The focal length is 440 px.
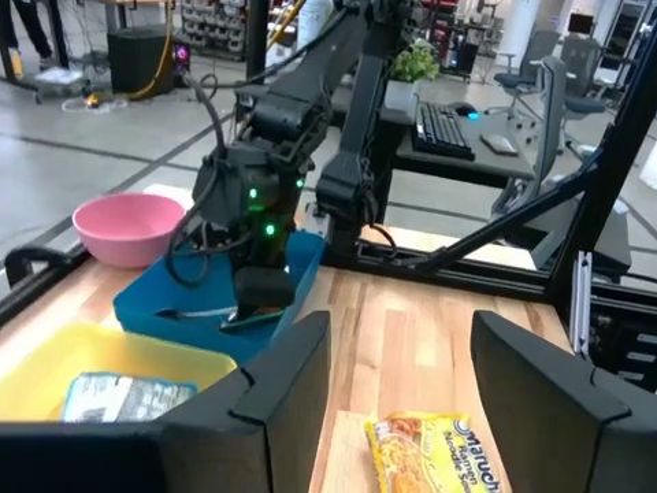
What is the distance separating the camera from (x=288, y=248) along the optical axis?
2.304 ft

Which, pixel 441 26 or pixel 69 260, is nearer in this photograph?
pixel 69 260

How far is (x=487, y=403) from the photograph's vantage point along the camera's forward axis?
0.093 metres

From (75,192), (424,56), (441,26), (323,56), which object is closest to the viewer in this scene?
(323,56)

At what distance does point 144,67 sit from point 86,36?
785mm

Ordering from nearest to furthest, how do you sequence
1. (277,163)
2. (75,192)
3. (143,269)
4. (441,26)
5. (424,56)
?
(277,163)
(143,269)
(424,56)
(75,192)
(441,26)

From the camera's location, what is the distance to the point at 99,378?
0.436 meters

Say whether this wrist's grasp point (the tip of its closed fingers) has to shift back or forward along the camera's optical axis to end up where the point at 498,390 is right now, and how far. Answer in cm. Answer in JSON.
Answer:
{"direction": "back", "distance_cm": 2.1}

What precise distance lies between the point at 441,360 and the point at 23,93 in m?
5.157

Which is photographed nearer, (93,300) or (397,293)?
(93,300)

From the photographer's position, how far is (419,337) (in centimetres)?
60.5

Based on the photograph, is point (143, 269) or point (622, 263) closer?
point (143, 269)

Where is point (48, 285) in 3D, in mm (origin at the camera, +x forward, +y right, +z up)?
(614, -369, -52)

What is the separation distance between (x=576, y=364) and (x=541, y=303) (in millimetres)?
705

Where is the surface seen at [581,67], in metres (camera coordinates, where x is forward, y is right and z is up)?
(4.333, 2.592, 1.836)

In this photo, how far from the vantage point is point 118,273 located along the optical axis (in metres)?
0.660

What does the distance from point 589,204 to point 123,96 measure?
16.031ft

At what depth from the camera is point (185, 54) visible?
4.833 meters

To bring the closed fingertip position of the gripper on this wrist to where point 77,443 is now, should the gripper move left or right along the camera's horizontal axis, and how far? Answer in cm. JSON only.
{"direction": "left", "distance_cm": 3.9}

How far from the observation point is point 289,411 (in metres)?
0.068

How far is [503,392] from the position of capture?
0.085 meters

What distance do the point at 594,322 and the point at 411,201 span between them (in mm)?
2412

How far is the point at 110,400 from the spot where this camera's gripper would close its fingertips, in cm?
38.8

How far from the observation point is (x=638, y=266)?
2.696 metres

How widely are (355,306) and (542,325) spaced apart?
290 mm

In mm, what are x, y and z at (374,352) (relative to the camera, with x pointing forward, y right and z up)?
(570, 60, -137)

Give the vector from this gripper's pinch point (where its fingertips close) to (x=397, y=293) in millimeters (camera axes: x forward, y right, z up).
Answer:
(580, 90, -54)
